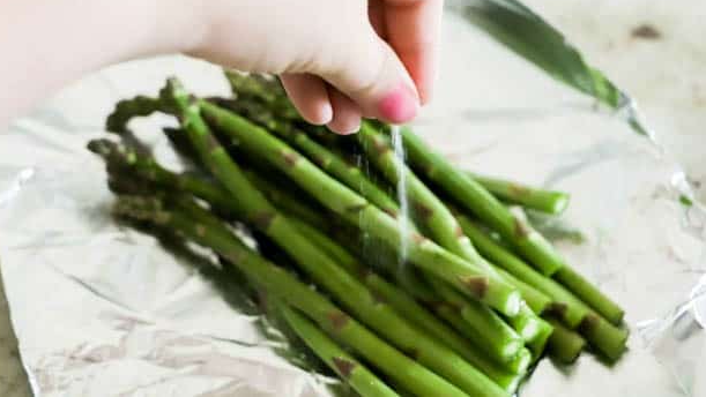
The vector from the asparagus spear at column 364, row 211 to the point at column 406, row 300 has a length of 4.1 cm.
Between the point at column 406, row 300 and the point at column 543, row 107, the nearer to the camera turns out to be the point at column 406, row 300.
From the lens, the asparagus spear at column 364, row 211 is about 66.3 cm away.
The camera's distance to the point at column 258, row 242 comes out to 69.5 cm.
The point at column 381, row 16 lies at roughly 61.2 cm from the camera.
